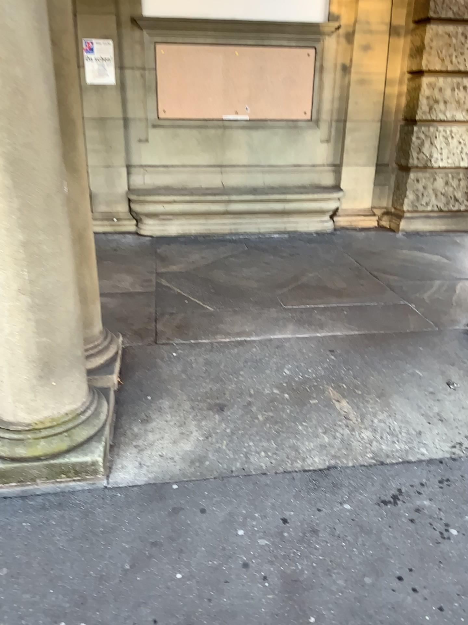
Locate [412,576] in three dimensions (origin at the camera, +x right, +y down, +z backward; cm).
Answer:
(62, 93, -178)

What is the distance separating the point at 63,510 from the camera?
6.68 feet

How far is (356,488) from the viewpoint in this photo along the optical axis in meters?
2.16

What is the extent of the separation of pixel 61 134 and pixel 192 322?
1.98m

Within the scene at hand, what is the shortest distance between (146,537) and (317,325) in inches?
82.2

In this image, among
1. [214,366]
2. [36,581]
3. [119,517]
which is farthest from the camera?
[214,366]

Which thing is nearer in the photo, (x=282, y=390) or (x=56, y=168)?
(x=56, y=168)

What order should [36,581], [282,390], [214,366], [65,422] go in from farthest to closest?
[214,366], [282,390], [65,422], [36,581]

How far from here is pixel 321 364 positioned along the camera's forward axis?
10.3ft

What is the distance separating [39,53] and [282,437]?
1882 millimetres

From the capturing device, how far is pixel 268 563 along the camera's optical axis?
1.81m

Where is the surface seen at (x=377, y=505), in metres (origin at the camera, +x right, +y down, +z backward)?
(0.58, 0.80, -2.07)

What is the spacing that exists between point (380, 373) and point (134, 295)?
209 centimetres

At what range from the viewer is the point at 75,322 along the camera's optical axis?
2111 millimetres

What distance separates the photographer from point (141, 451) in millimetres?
2367

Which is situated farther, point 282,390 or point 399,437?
point 282,390

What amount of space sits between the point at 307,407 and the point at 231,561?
1.04 metres

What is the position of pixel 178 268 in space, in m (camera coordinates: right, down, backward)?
(-0.53, -0.35, -4.92)

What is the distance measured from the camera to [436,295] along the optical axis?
418 centimetres

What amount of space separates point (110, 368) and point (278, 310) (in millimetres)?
1531

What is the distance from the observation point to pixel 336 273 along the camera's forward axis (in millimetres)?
4789

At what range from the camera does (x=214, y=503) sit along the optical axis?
2082 mm

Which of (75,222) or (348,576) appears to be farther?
(75,222)
